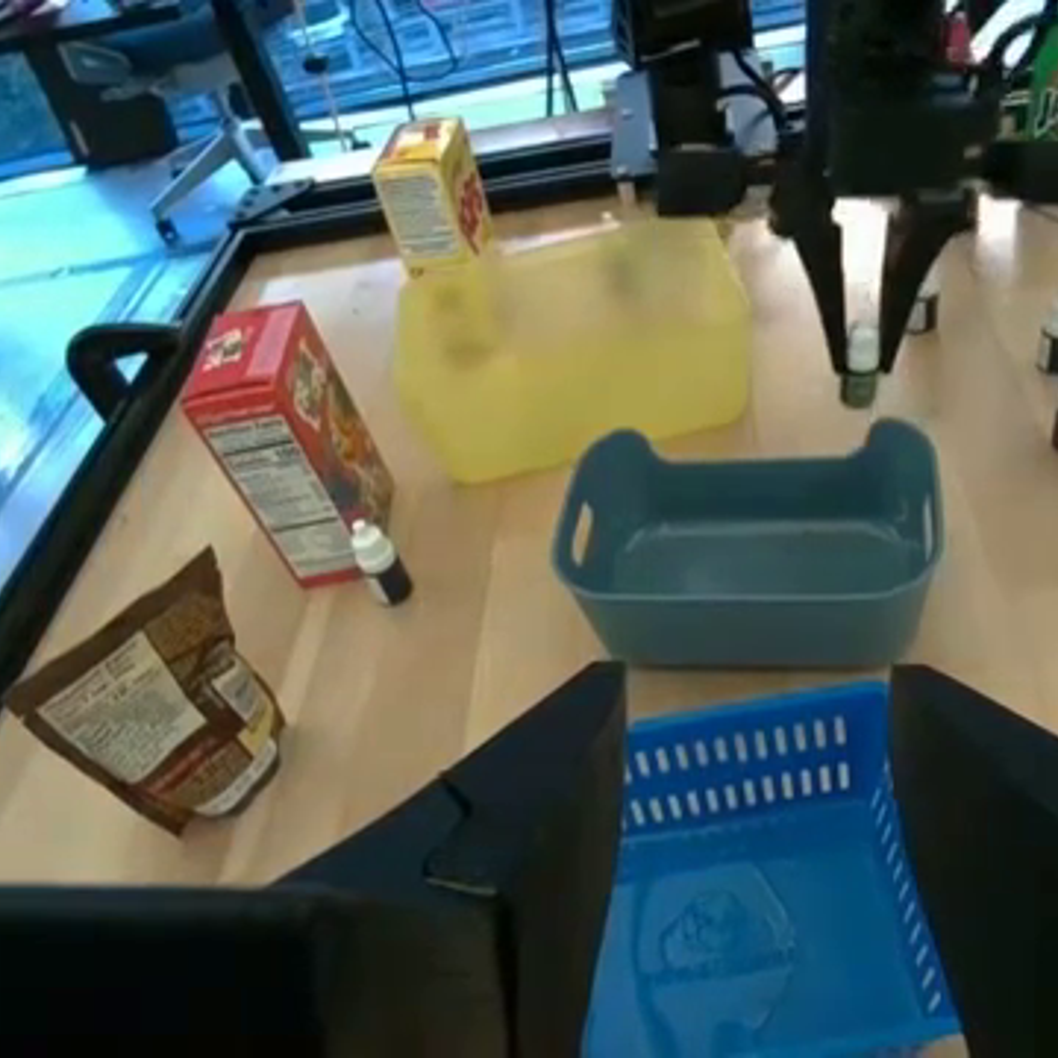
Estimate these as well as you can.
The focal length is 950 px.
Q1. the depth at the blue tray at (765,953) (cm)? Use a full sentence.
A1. Looking through the camera, the blue tray at (765,953) is about 32.1 centimeters away.

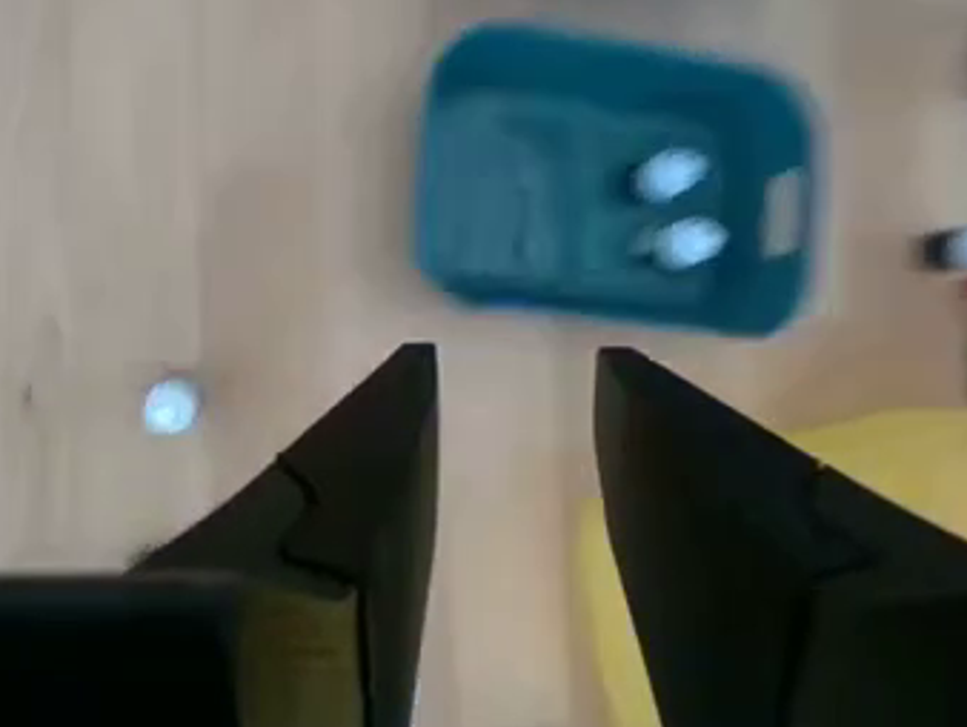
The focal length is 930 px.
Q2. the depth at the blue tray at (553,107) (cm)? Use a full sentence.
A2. Looking through the camera, the blue tray at (553,107) is about 39.2 centimeters away.

